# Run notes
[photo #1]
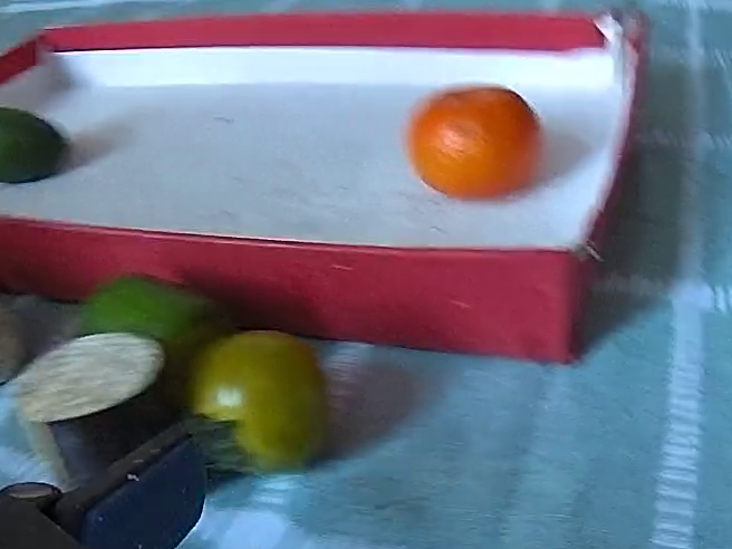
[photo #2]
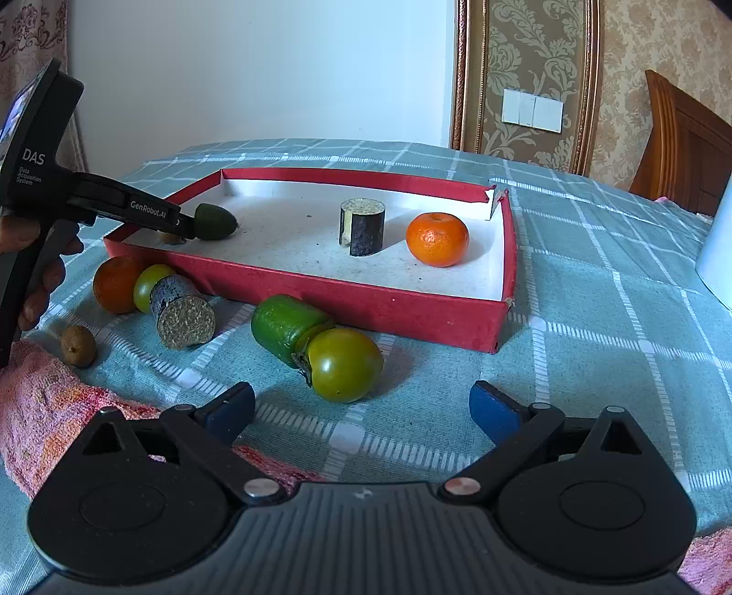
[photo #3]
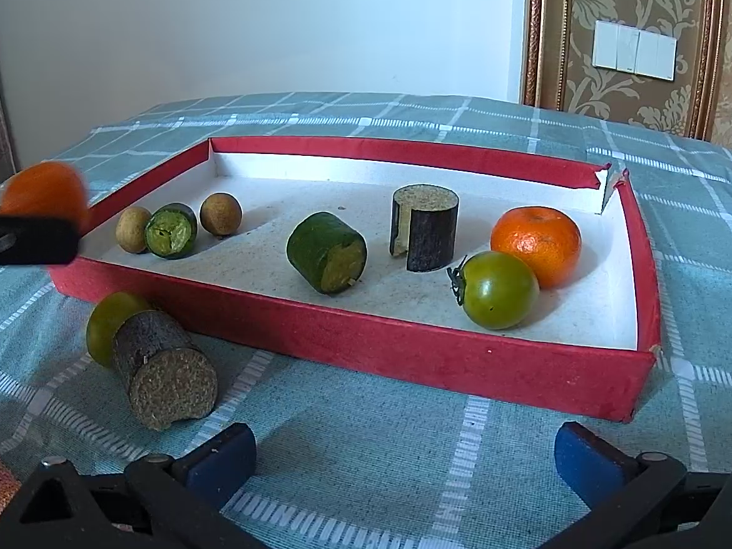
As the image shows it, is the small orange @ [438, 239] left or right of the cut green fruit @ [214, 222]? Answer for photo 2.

right

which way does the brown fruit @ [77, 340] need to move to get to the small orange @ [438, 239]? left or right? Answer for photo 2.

right

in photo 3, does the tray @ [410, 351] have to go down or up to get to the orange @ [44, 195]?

up

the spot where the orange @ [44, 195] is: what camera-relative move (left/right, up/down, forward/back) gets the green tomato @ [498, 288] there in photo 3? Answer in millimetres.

left: 174, up: 35, back: 51

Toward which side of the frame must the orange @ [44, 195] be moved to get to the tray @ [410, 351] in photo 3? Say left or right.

right

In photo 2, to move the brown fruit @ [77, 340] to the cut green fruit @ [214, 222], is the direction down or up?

up

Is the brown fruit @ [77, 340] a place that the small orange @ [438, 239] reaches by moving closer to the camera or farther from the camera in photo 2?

closer

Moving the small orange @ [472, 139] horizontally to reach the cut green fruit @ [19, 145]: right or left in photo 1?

left

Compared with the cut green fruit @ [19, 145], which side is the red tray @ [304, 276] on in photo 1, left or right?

right

